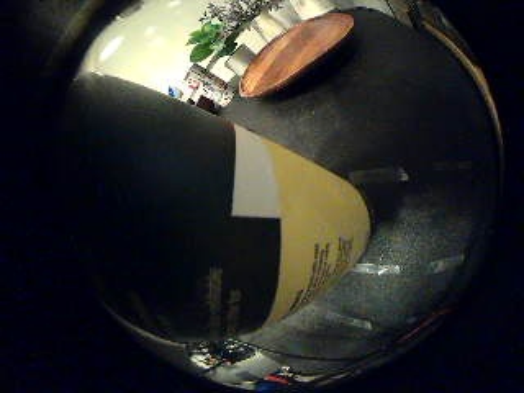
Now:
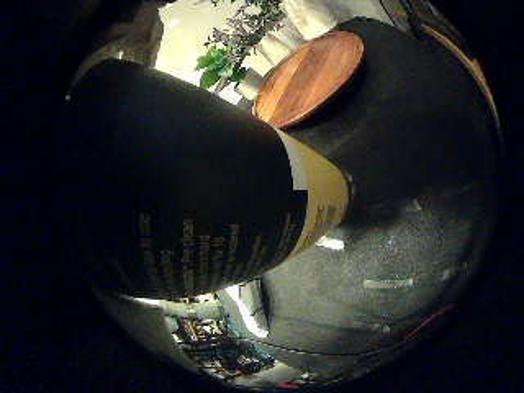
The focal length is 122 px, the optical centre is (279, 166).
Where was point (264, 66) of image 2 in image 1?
[256, 42]
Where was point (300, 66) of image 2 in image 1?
[290, 41]
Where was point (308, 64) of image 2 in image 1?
[298, 39]
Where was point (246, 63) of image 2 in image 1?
[239, 38]
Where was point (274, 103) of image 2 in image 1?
[260, 75]
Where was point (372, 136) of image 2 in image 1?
[356, 101]
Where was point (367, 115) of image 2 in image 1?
[352, 83]
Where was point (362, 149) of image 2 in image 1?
[345, 114]
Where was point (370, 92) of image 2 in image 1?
[358, 64]
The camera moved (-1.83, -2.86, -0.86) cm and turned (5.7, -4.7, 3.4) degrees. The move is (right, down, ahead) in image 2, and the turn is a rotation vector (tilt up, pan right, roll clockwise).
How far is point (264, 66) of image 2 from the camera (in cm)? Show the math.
In image 1: (256, 42)
Lens distortion: too large to triangulate
Estimated depth ~ 44.3 cm
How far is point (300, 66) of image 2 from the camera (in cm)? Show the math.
In image 1: (290, 41)
Lens distortion: too large to triangulate
Estimated depth ~ 20.2 cm
